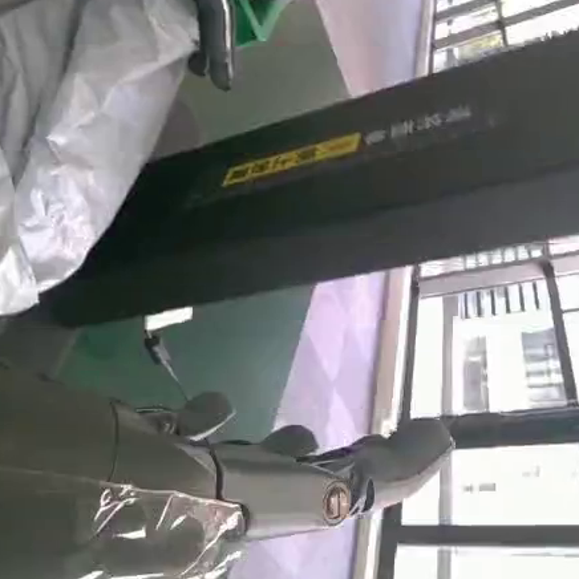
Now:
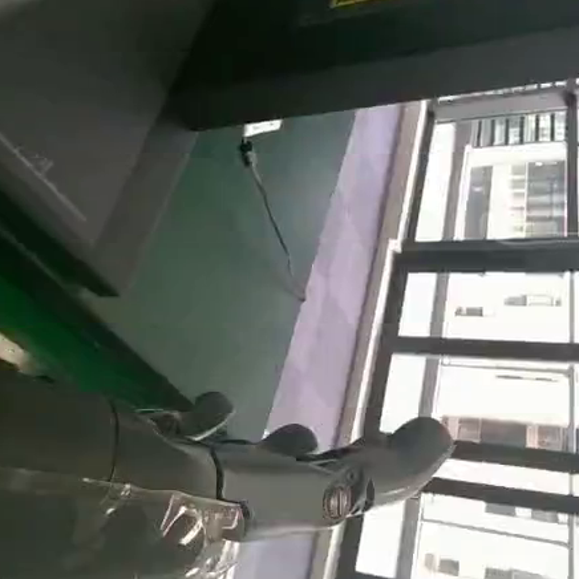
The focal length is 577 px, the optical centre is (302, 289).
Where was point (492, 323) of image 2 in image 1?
[506, 498]
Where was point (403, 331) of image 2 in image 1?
[407, 519]
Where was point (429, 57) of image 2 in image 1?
[322, 232]
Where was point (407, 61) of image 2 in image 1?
[297, 238]
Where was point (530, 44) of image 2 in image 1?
[435, 210]
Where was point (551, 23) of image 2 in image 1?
[456, 185]
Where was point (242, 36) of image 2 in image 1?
[130, 221]
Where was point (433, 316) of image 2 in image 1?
[438, 500]
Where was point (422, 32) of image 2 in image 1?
[315, 205]
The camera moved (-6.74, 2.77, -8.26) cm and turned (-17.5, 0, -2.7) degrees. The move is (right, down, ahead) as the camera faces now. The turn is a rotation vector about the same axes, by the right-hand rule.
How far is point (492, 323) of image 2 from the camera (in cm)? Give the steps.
Match in image 1: (506, 498)
Lens distortion: small
Without the rotation = (506, 498) rotated by (17.5, 0, 2.7) degrees = (488, 322)
Disparity in x = 488 − 492 = -4 px, too small to triangulate
Estimated depth ≈ 310.1 cm
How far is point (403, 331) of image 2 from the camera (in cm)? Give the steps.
Match in image 1: (407, 519)
Lens distortion: small
Without the rotation = (407, 519) rotated by (17.5, 0, 2.7) degrees = (393, 336)
Disparity in x = 393 − 403 = -10 px
Pixels from centre = 393 − 302 = 91 px
Depth = (focal length × move right − pixels from centre × move ahead) ÷ disparity = (577 × (-6.74) − 91 × (-8.26)) ÷ (-10) = (-3888.98 − (-751.66)) ÷ (-10) = -3137.32 ÷ (-10) = 313.7 cm
